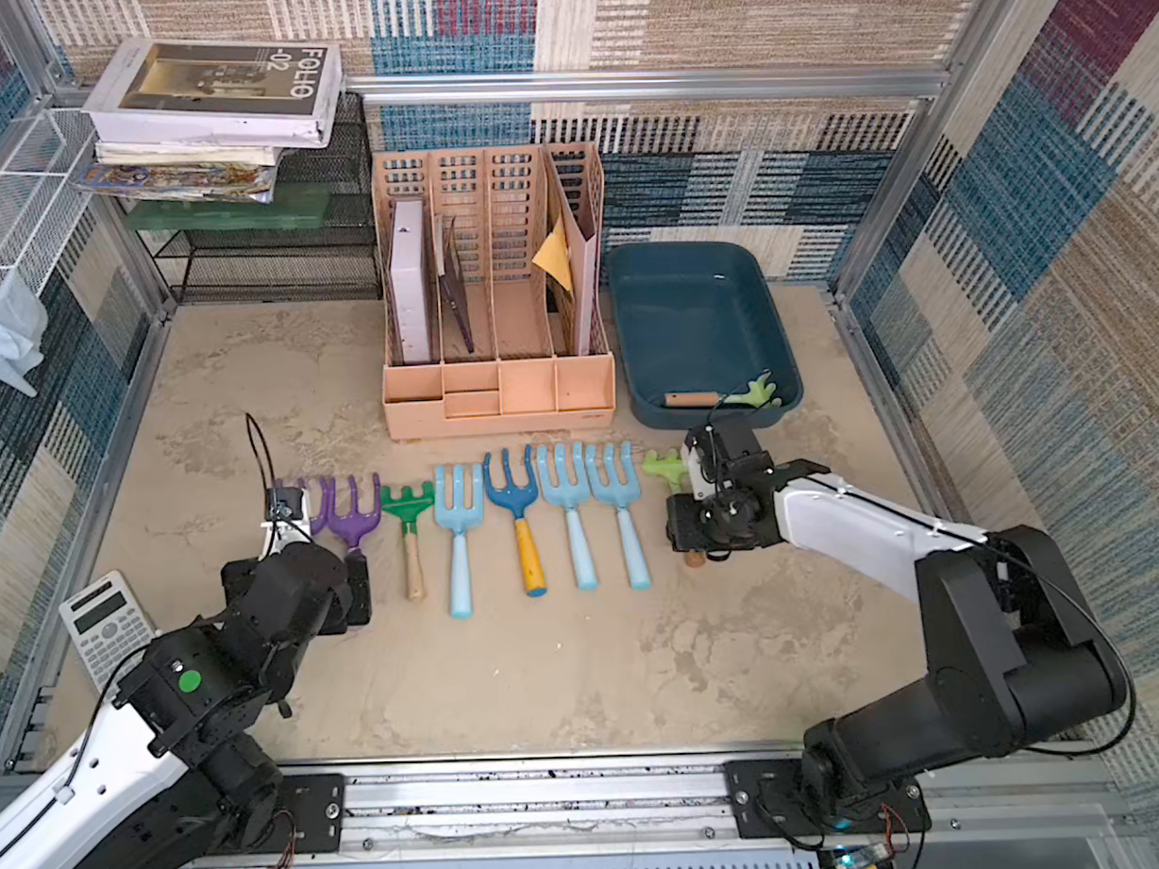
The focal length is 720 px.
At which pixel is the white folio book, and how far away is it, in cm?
(223, 93), 84.9 cm
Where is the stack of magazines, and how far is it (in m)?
(179, 172), 0.839 m
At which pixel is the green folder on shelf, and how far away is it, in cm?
(289, 208), 103.2 cm
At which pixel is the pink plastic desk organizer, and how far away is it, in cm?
(478, 271), 122.3 cm
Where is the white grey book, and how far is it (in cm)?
(410, 259), 98.4 cm
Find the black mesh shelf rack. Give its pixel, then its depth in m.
(316, 228), 0.968 m
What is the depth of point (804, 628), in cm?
87.4
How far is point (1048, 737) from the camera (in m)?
0.448
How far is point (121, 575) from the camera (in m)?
0.911
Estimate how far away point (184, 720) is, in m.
0.499
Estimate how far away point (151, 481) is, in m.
1.020
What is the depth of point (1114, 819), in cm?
75.6
